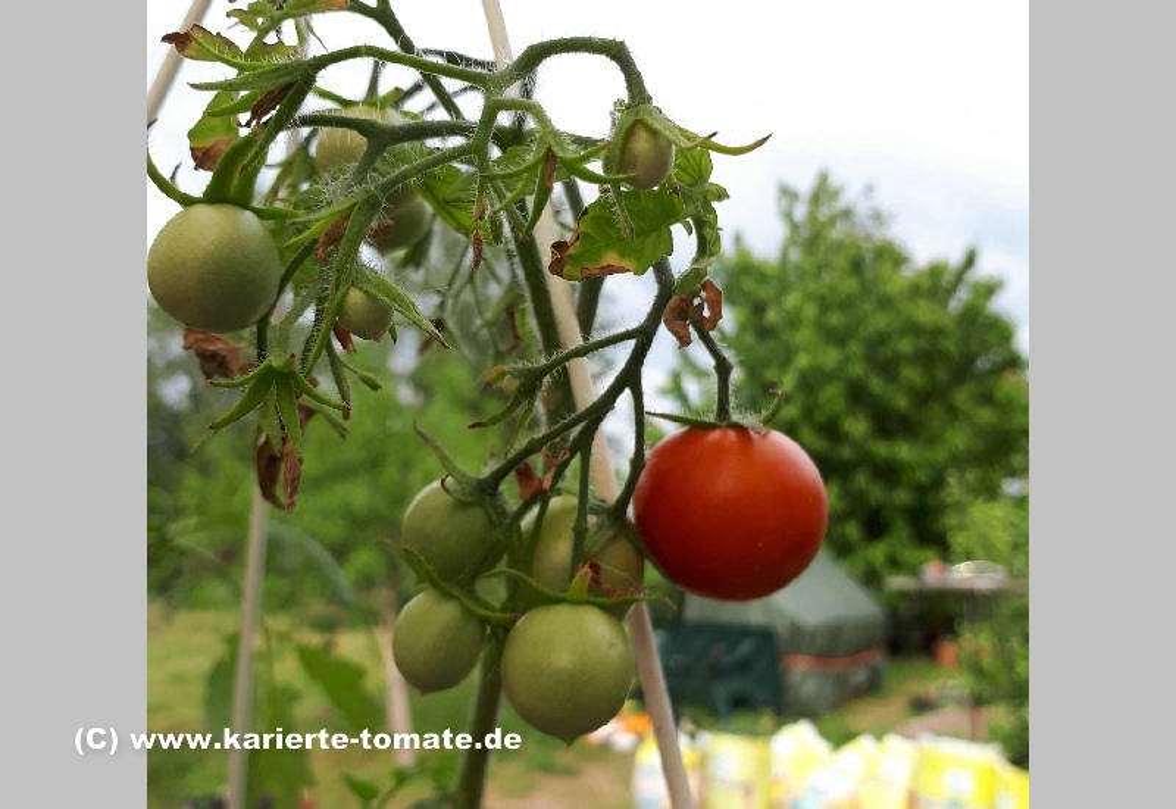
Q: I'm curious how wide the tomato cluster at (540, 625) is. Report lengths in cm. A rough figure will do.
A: 5
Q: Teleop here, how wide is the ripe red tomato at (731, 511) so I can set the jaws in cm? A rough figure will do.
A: 3
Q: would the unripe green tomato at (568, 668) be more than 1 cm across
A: yep
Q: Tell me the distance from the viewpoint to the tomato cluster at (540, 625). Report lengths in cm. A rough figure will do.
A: 28
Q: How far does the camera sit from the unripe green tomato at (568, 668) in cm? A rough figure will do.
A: 28
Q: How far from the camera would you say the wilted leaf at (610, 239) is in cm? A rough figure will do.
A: 26
